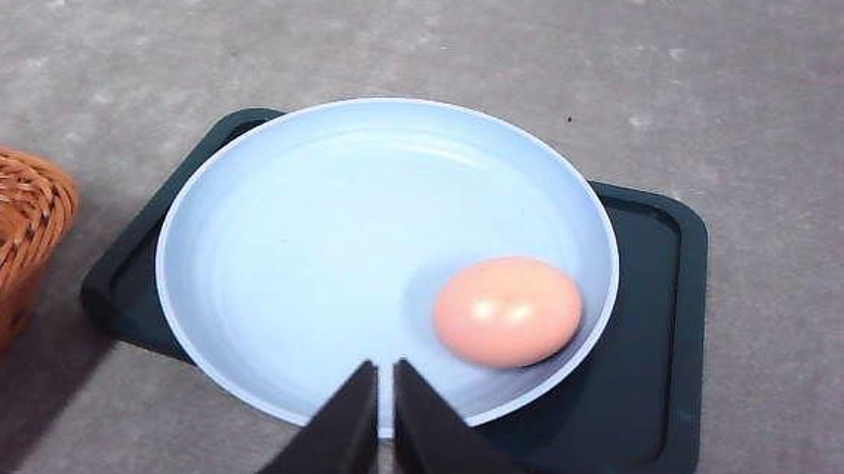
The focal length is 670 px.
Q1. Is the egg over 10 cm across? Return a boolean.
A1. False

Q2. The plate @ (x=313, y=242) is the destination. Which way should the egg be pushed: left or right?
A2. Left

